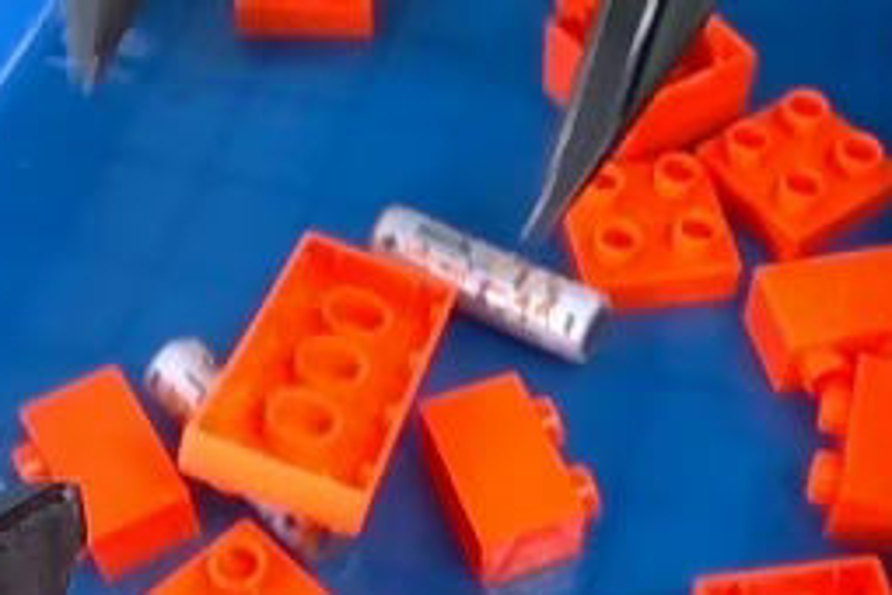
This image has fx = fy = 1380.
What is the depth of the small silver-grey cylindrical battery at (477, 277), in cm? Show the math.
Actual span ≈ 4.6 cm
Endpoints: (375, 231), (592, 330)
Span in pixels = sqrt((592 - 375)^2 + (330 - 231)^2) = 239 px
Distance from the camera = focal length * actual span / span in pixels = 1380 * 4.6 / 239 = 26.6 cm
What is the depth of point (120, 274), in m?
0.267
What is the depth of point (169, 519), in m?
0.226
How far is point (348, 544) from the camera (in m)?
0.233
